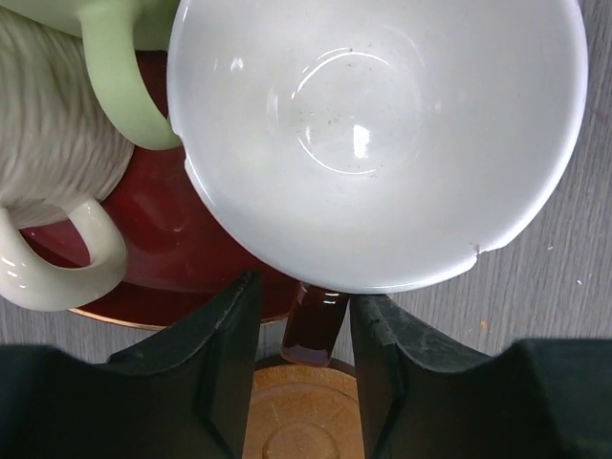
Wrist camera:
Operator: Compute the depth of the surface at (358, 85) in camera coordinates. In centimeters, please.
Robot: 12.0
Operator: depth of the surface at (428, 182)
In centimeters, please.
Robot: 11.8
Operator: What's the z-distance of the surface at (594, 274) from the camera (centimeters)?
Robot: 20.1
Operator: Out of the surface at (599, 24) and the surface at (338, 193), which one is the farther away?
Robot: surface at (599, 24)
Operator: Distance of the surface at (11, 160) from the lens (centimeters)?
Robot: 12.4
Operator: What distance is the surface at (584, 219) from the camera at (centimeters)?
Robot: 19.6
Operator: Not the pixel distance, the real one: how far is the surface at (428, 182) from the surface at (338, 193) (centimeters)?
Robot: 2.6
